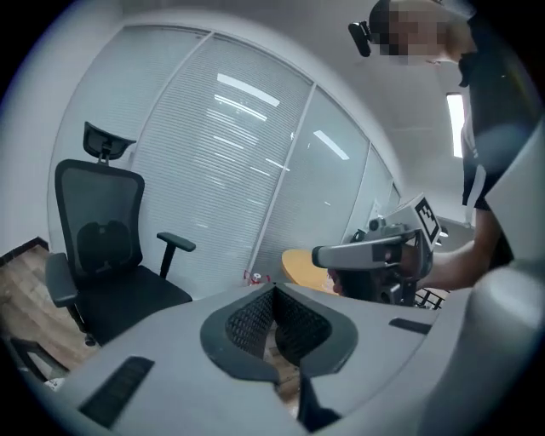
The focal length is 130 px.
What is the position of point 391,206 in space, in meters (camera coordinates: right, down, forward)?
(2.364, -0.276, 2.020)

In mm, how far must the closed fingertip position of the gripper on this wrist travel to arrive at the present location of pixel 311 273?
746

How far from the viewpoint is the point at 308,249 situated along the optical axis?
1344 mm

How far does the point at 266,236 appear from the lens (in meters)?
1.112

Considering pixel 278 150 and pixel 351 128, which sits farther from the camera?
pixel 351 128

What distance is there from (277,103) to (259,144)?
419 millimetres

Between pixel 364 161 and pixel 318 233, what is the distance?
117.6 cm

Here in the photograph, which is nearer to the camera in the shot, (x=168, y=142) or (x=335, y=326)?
(x=335, y=326)

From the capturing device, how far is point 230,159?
85.5cm

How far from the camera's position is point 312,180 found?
1.154 m

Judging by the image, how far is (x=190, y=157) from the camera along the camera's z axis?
74.6cm

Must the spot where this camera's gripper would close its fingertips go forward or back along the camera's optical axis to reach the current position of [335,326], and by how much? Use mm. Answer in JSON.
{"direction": "back", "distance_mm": 62}

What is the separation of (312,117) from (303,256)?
1.285 metres

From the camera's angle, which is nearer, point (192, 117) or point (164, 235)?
point (164, 235)

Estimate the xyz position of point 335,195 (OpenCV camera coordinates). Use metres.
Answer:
(0.697, -0.275, 1.319)

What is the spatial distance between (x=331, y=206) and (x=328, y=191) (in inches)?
7.07

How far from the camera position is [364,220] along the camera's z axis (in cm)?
167.4

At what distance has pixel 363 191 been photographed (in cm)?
151.2

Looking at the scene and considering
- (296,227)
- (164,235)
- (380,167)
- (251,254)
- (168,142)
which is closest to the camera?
(164,235)

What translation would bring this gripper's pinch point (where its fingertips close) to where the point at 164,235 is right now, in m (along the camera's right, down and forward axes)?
(-0.606, 0.031, 0.480)

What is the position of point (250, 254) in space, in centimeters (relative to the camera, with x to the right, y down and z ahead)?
(-19.1, 29.8, 109.7)

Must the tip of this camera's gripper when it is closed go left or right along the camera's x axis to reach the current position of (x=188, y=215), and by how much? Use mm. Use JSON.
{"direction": "left", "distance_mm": 616}

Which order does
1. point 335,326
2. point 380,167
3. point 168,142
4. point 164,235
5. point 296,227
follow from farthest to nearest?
point 380,167 > point 296,227 > point 168,142 > point 164,235 > point 335,326

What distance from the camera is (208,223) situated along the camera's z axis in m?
0.905

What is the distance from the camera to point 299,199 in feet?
3.771

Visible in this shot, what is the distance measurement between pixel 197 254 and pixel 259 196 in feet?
2.237

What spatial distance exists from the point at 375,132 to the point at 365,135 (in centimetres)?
36.5
